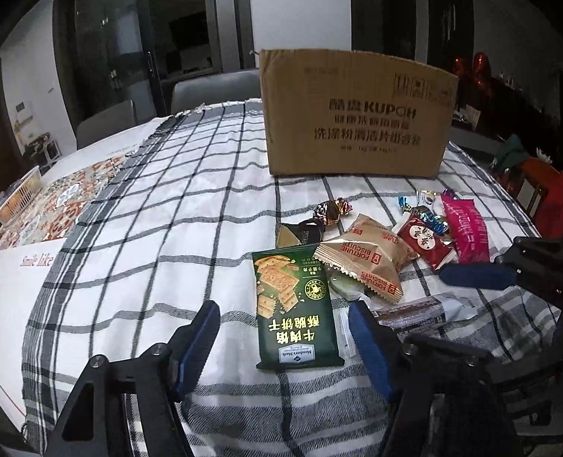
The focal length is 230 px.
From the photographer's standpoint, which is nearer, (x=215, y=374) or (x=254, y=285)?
(x=215, y=374)

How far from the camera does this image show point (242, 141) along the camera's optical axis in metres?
0.376

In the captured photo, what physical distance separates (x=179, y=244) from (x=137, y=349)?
106mm

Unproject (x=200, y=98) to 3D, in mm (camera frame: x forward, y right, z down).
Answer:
(672, -277, -456)

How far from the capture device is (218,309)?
0.110 m

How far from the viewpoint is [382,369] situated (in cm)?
6.5

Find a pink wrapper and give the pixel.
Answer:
[469, 226]

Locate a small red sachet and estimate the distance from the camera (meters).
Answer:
(425, 243), 0.166 meters

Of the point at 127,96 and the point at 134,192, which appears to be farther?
the point at 127,96

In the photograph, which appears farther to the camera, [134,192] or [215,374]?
[134,192]

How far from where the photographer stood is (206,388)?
0.366 feet

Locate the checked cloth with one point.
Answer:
(144,222)

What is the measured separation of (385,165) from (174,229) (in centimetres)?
25.3

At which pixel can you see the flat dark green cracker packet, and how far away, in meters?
[296, 308], 0.133 meters

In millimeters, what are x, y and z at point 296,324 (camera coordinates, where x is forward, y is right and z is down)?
(127, 9, 57)

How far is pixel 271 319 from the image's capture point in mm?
130

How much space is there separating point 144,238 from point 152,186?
113mm

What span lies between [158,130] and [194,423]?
651 millimetres

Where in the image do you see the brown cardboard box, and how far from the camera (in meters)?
[358, 113], 0.213 meters

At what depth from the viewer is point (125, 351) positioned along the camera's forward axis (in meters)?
0.126

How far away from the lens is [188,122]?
21.32 inches

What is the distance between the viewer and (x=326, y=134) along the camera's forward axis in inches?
9.13
